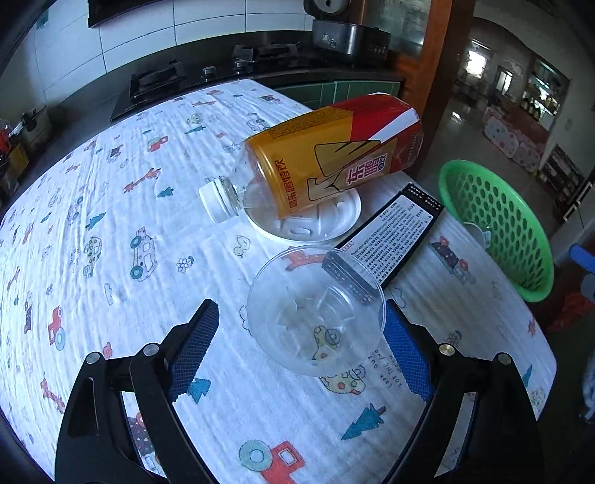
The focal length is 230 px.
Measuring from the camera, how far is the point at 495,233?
1.160ft

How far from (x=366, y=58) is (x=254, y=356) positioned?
0.99 metres

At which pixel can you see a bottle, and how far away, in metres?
(327,156), 0.139 metres

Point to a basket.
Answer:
(498, 227)

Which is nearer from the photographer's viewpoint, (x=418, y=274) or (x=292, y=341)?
(x=292, y=341)

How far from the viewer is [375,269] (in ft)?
0.48

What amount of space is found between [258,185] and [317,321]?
0.310 feet

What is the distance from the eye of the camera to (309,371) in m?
0.12

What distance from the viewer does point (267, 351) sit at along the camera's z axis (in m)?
0.13

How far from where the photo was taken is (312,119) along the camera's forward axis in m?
0.15

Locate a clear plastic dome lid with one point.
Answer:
(316, 311)

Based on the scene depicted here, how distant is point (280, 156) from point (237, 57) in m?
0.91

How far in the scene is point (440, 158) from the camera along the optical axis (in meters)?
1.75

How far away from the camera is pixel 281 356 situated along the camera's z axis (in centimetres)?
12.7

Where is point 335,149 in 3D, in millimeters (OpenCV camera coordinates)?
(23, -58, 140)

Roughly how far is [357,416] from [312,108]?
80.2cm

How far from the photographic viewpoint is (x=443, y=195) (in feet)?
0.83

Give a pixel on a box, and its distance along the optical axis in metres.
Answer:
(394, 235), 0.164 metres

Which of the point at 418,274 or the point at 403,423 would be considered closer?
the point at 403,423

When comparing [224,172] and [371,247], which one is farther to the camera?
[224,172]

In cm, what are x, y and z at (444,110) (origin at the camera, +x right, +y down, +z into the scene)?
(77.0, -69.2, 89.6)
